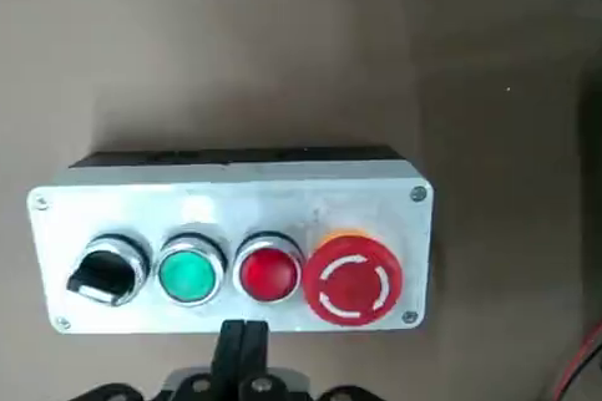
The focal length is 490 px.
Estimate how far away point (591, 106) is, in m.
0.251
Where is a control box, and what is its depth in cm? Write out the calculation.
Position in the image: (222, 245)
Opposite edges: (35, 246), (430, 237)
Span in the image = √((430 − 35)² + (246 − 237)²) = 395 px
Real span ≈ 16.9 cm
Distance = focal length × real span / span in the image = 490 × 16.9 / 395 = 21.0 cm
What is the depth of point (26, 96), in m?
0.254
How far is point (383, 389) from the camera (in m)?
0.305
